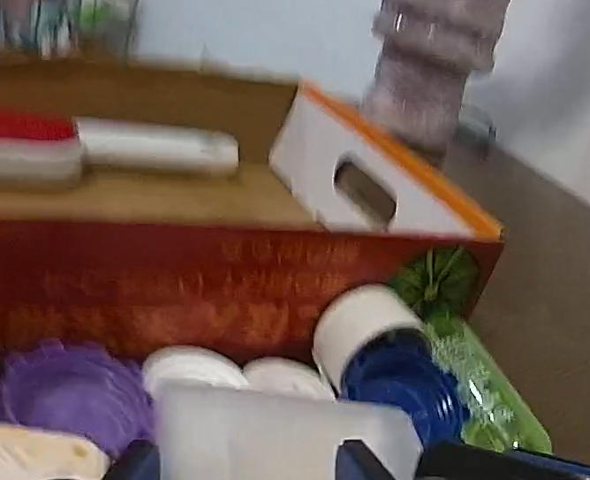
The point at (328, 166) — depth, in millimeters? Leave out the unit. Answer: 433
Which lies at a shorter distance from the camera: the point at (206, 189) or the point at (116, 356)? Answer: point at (116, 356)
The point at (336, 8) or the point at (224, 395), farther from camera? Answer: point at (336, 8)
Find the real distance, not the image one, between the point at (402, 208) and the point at (224, 395). I need it in millimeters. Leave out the unit. Answer: 219
Tell me how far into the scene the point at (139, 325) sits, measured from the camera. I need it in millimeters. Leave out the unit. Answer: 238
How far into the scene is the point at (402, 208), counting from the camera, in millimeters? Leave out the unit. Answer: 369
Could you work out the distance between the point at (116, 356) and the point at (139, 325), in millimeters? Leave out the unit. Answer: 16
